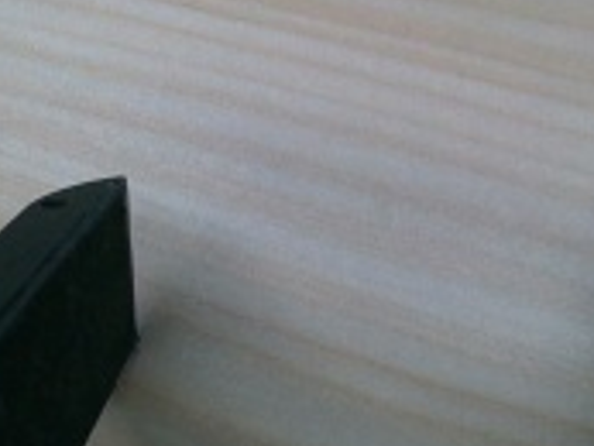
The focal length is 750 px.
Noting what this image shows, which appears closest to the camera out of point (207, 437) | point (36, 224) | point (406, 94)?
point (36, 224)

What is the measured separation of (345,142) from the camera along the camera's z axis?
0.385 feet

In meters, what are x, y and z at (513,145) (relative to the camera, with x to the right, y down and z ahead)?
(0.034, -0.012, 0.116)

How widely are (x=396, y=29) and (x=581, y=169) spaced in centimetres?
3.9

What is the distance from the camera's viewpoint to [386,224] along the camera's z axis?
0.111m

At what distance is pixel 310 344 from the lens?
4.07 inches

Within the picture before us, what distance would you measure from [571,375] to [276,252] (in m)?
0.044

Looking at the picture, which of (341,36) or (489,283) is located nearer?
(489,283)

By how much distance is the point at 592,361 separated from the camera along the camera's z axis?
0.330 ft

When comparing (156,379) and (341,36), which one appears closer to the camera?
(156,379)

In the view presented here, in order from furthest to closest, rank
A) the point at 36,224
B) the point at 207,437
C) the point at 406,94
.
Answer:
the point at 406,94, the point at 207,437, the point at 36,224

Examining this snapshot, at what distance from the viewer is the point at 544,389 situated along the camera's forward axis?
0.326 feet

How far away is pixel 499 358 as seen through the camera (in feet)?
0.332

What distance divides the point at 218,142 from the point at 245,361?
35 millimetres

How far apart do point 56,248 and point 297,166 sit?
0.050 m

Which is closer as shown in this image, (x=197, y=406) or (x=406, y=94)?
(x=197, y=406)

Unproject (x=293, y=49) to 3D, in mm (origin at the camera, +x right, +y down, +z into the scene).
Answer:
(0, -30, 126)

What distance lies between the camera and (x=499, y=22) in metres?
0.127

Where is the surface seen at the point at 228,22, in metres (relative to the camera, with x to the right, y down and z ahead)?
(-0.012, -0.035, 0.129)

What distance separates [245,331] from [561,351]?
4.3 cm

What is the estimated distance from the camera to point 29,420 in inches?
2.64

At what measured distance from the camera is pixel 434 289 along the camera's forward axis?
0.348 ft

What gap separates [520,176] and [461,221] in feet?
0.040
